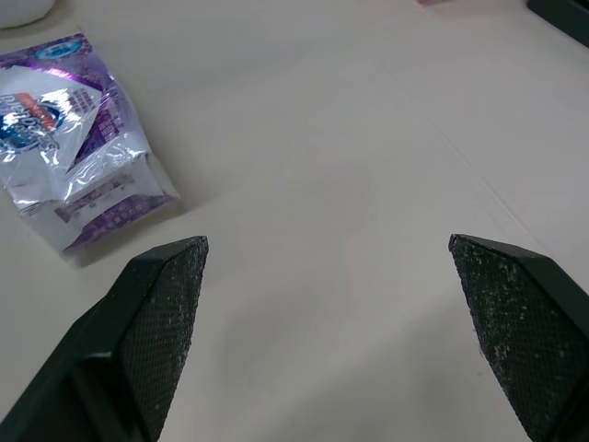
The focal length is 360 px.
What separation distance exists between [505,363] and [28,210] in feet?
0.51

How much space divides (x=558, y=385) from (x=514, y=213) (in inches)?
5.92

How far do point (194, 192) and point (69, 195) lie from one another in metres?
0.05

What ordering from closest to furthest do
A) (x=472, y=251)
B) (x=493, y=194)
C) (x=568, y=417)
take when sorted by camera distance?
(x=568, y=417)
(x=472, y=251)
(x=493, y=194)

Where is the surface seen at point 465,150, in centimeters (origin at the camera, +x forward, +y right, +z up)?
(21.3, 10.1, 4.2)

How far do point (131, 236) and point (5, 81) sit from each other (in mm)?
90

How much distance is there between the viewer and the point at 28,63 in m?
0.17

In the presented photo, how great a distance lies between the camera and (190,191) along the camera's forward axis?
0.17 m

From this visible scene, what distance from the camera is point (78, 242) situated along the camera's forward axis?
5.85 inches

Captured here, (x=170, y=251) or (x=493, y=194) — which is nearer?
(x=170, y=251)

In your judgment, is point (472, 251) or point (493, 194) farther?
point (493, 194)

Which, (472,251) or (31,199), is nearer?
(472,251)

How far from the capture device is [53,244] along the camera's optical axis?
14.2cm

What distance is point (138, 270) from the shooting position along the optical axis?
71 millimetres

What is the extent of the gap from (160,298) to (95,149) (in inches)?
4.09

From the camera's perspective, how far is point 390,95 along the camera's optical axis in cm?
23.1

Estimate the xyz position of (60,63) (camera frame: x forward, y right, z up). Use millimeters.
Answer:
(170, -113, 76)

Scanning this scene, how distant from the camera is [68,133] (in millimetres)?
149

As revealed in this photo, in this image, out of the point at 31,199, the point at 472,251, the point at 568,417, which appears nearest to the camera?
the point at 568,417

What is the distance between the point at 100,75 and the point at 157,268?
0.457 ft

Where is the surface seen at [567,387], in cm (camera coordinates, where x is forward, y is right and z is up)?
(6.0, 4.6, -2.8)

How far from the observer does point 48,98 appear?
0.16m

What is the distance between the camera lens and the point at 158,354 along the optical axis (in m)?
0.07
